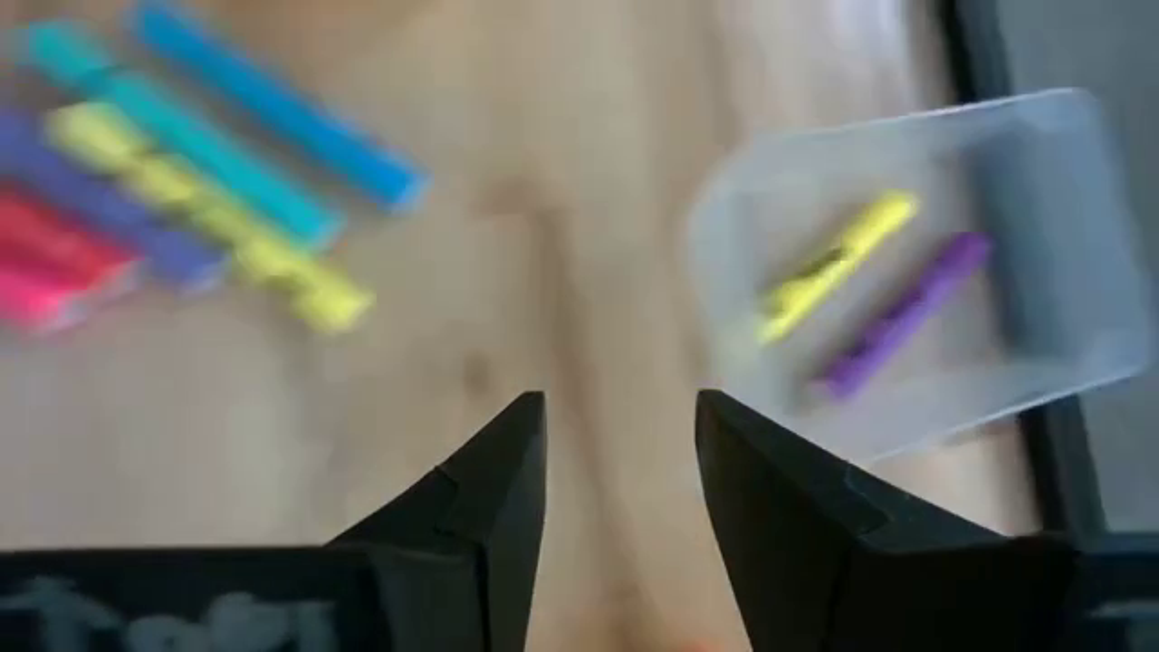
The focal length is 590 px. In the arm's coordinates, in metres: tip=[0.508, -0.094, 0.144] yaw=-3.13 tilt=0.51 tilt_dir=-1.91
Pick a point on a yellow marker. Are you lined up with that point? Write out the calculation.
Yellow marker: pixel (833, 270)
Spot straight below the gripper: (535, 408)
Gap right in the picture ≈ 0.147 m
Gap up in the picture ≈ 0.067 m
Picture right, in the arm's axes = (cos(yaw), sin(yaw)) = (cos(-3.13), sin(-3.13)) = (-1.000, -0.012)
Picture up, in the arm's axes = (-sin(yaw), cos(yaw)) = (0.012, -1.000)
Move = gap right × picture right + gap up × picture up = 0.147 × (-1.000, -0.012) + 0.067 × (0.012, -1.000) = (-0.146, -0.069) m
Goal = tip + move = (0.508, -0.094) + (-0.146, -0.069) = (0.362, -0.163) m
Length of the move = √((-0.146)² + (-0.069)²) = 0.161 m
Lined up (within 0.02 m)? 0.161 ≥ 0.02, so no
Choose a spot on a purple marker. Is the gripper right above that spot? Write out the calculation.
Purple marker: pixel (900, 314)
Spot straight below the gripper: (535, 408)
Gap right in the picture ≈ 0.182 m
Gap up in the picture ≈ 0.047 m
Picture right, in the arm's axes = (cos(yaw), sin(yaw)) = (cos(-3.13), sin(-3.13)) = (-1.000, -0.012)
Picture up, in the arm's axes = (-sin(yaw), cos(yaw)) = (0.012, -1.000)
Move = gap right × picture right + gap up × picture up = 0.182 × (-1.000, -0.012) + 0.047 × (0.012, -1.000) = (-0.181, -0.049) m
Goal = tip + move = (0.508, -0.094) + (-0.181, -0.049) = (0.327, -0.143) m
Length of the move = √((-0.181)² + (-0.049)²) = 0.188 m
Lined up (within 0.02 m)? 0.188 ≥ 0.02, so no
